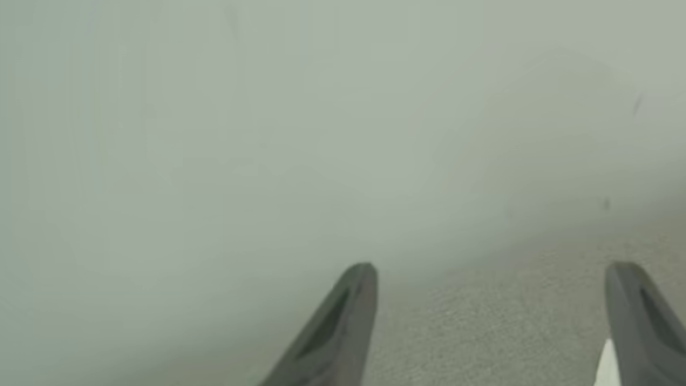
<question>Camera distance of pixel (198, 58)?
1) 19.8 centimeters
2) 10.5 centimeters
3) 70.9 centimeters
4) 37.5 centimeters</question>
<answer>4</answer>
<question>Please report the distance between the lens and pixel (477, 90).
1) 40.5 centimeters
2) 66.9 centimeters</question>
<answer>1</answer>
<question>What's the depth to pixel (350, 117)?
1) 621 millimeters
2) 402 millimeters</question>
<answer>2</answer>
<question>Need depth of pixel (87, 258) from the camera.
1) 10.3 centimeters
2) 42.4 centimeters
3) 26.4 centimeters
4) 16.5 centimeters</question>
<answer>2</answer>
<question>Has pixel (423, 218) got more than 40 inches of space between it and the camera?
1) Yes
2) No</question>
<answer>2</answer>
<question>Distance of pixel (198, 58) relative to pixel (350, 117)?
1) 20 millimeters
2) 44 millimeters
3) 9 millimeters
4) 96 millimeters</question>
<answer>4</answer>
